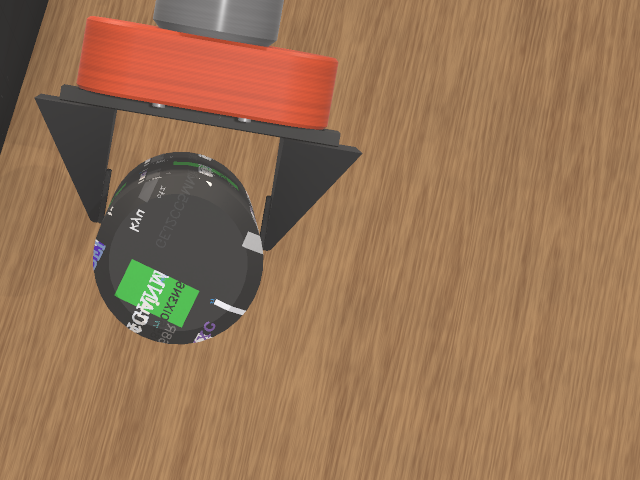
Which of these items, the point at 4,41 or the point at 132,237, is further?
the point at 4,41

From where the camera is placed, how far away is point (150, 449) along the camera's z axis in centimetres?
182.1

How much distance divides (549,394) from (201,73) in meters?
1.095

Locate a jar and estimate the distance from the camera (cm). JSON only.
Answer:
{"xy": [179, 249], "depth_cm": 72.0}

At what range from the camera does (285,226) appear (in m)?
0.787

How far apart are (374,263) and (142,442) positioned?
279 millimetres

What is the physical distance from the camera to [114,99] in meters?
0.777

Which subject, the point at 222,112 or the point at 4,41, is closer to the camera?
the point at 222,112

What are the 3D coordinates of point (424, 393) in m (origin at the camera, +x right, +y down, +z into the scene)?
(0.097, 0.142, 1.819)

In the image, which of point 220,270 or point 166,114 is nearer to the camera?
point 220,270

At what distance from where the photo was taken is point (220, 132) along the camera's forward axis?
1.962 meters

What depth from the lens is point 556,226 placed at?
1880 mm

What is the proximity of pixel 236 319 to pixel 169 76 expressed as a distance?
10.2cm

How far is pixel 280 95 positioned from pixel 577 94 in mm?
1211

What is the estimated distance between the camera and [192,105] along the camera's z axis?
763 mm

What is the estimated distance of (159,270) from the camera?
0.721m

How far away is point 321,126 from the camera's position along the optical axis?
778 mm

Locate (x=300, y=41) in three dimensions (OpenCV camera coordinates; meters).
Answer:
(-0.020, -0.202, 2.000)
